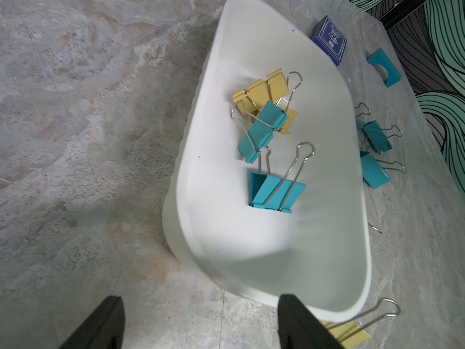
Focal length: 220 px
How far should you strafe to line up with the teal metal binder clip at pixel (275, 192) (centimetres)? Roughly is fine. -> right: 7 centimetres
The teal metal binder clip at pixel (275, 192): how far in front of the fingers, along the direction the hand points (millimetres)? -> 121 millimetres
